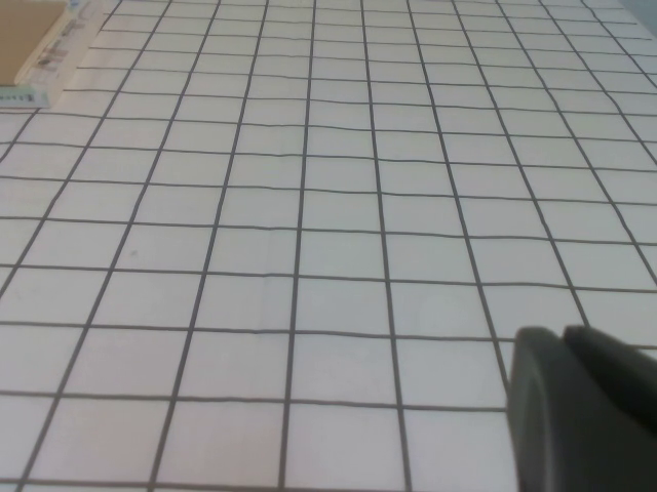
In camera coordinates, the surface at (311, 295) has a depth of 31 cm.
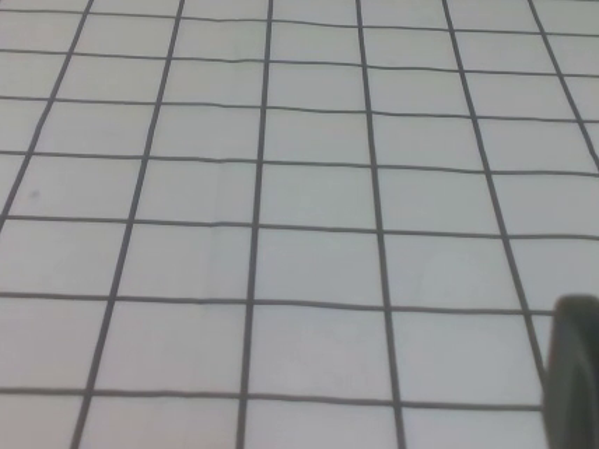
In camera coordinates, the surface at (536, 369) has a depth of 28 cm.
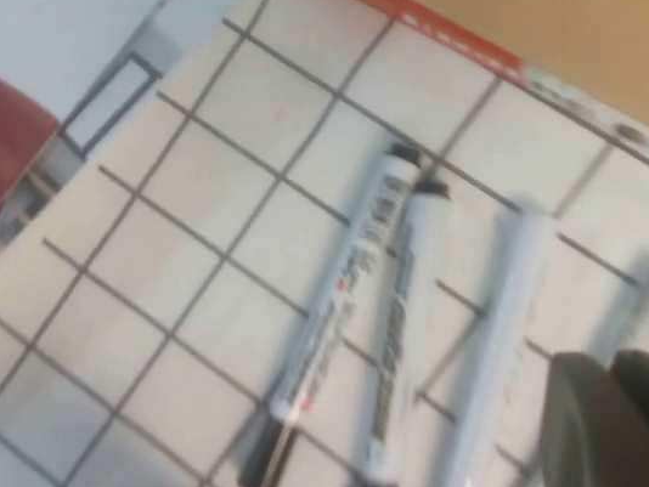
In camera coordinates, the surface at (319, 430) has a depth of 29 cm.
